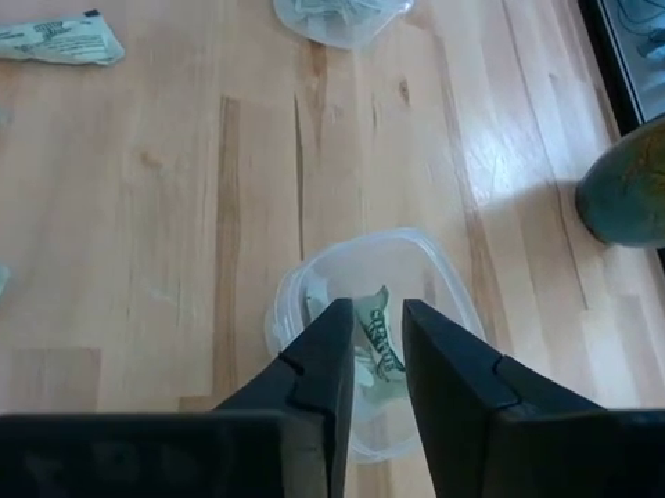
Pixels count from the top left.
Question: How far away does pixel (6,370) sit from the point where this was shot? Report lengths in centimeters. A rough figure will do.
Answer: about 16 cm

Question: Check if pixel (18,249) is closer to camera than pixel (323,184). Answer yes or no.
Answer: yes

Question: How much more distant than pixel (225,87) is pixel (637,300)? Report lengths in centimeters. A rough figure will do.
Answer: about 11 cm

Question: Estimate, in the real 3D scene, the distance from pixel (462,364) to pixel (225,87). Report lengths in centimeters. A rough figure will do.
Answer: about 22 cm

